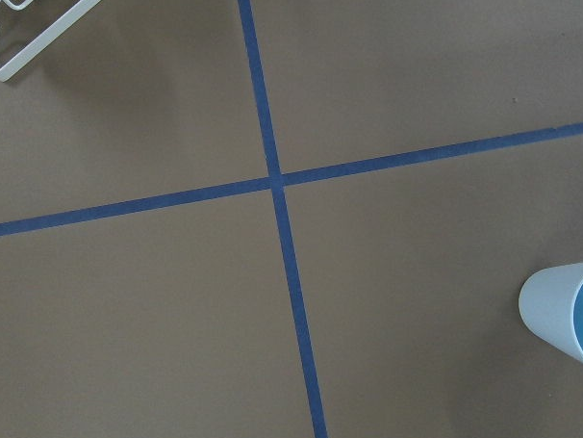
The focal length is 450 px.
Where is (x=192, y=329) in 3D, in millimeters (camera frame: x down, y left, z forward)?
(88, 78, 353)

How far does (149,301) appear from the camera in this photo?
353 mm

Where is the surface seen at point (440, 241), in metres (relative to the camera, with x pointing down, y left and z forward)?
(0.018, -0.120, 0.363)

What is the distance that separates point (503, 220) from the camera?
1.199ft

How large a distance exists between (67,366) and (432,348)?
0.949ft

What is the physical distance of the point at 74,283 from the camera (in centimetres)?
35.2

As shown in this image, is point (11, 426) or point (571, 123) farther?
point (571, 123)

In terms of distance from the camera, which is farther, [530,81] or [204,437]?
[530,81]

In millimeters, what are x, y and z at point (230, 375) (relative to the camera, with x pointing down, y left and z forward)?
(124, 48, 352)

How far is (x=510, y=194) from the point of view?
367 millimetres

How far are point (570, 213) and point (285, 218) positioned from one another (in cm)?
23.3

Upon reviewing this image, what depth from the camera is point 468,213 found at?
365mm

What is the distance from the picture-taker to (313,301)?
1.172 ft

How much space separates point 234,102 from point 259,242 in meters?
0.12

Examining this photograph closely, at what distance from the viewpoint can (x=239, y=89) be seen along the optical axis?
14.35 inches

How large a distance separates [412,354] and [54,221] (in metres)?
0.30

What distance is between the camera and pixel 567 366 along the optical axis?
0.36m

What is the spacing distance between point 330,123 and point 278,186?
0.218ft

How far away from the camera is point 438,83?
1.213 ft

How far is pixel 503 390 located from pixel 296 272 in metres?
0.19
